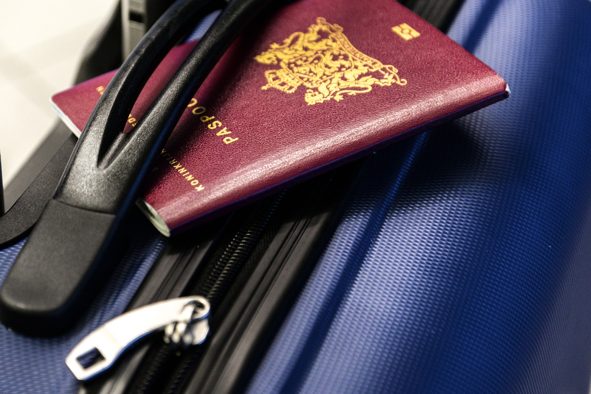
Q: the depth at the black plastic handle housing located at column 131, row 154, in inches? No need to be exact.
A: 13 in
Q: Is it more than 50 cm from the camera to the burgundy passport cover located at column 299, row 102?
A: no
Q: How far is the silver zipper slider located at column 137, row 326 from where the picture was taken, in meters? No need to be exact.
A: 0.31 m
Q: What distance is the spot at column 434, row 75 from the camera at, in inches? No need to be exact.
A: 14 in
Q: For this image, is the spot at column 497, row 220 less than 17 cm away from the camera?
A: no
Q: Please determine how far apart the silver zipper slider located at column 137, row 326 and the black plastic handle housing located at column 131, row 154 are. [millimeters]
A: 52 mm
